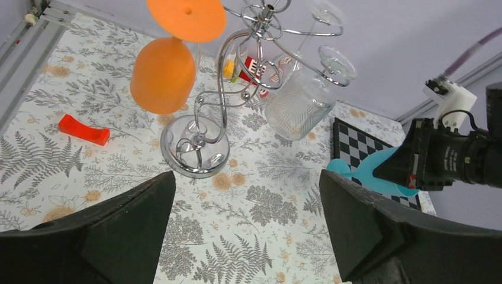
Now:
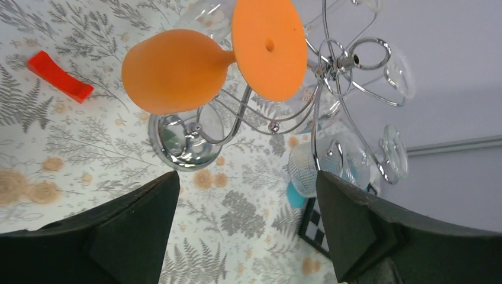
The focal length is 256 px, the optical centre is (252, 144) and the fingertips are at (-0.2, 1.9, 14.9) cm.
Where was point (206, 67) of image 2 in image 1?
[169, 55]
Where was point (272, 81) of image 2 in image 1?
[196, 30]
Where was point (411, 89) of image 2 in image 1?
[342, 19]
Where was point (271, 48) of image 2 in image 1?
[189, 12]
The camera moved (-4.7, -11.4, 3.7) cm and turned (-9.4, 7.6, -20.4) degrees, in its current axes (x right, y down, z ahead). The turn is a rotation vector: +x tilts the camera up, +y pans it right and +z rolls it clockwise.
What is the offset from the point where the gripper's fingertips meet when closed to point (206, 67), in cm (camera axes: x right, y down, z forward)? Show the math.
Match in image 1: (169, 55)
Lens distortion: small
Corrected for the turn = (169, 55) rotated by (9.4, -7.6, 20.4) degrees = (171, -34)
Disparity in y = -34 - 67 = -101 px
Pixels from centre = -34 - 144 = -178 px
Depth = (focal length × move down - pixels from centre × move ahead) / disparity = (256 × (-11.4) - (-178) × 3.7) / (-101) = (-2918.4 - (-658.6)) / (-101) = -2259.8 / (-101) = 22.4 cm
Right of the camera = (x - centre x) × depth / focal length = (206 - 252) × 22.4 / 256 = -4.0 cm
Down from the camera = (y - centre y) × depth / focal length = (67 - 144) × 22.4 / 256 = -6.7 cm
Offset = (right, down, depth) - fingertips = (-4.0, -6.7, 22.4) - (-0.2, 1.9, 14.9) = (-3.8, -8.6, 7.5) cm
Between the fingers? no
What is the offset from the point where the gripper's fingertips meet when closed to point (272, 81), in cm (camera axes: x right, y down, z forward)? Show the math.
Match in image 1: (196, 30)
Lens distortion: small
Corrected for the turn = (196, 30) rotated by (9.4, -7.6, 20.4) degrees = (210, -50)
Disparity in y = -50 - 81 = -131 px
Pixels from centre = -50 - 144 = -194 px
Depth = (focal length × move down - pixels from centre × move ahead) / disparity = (256 × (-11.4) - (-194) × 3.7) / (-131) = (-2918.4 - (-717.8)) / (-131) = -2200.6 / (-131) = 16.8 cm
Right of the camera = (x - centre x) × depth / focal length = (272 - 252) × 16.8 / 256 = 1.3 cm
Down from the camera = (y - centre y) × depth / focal length = (81 - 144) × 16.8 / 256 = -4.1 cm
Offset = (right, down, depth) - fingertips = (1.3, -4.1, 16.8) - (-0.2, 1.9, 14.9) = (1.5, -6.0, 1.9) cm
Between the fingers? no
